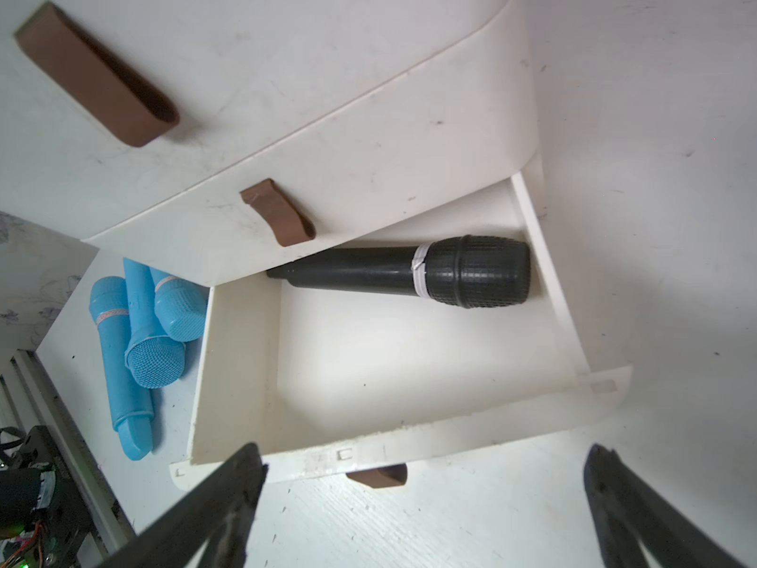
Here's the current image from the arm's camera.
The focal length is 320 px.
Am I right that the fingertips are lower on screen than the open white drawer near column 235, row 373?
Yes.
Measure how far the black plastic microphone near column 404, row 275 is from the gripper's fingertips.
0.136m from the fingertips.
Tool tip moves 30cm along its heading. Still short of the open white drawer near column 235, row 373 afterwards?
no
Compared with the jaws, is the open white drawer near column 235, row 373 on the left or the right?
Left, I think.
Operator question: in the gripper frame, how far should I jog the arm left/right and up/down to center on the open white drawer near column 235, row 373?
The gripper should go 0.142m to the left and 0.079m down.
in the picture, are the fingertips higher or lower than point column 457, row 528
In the picture, the fingertips appear higher than point column 457, row 528.
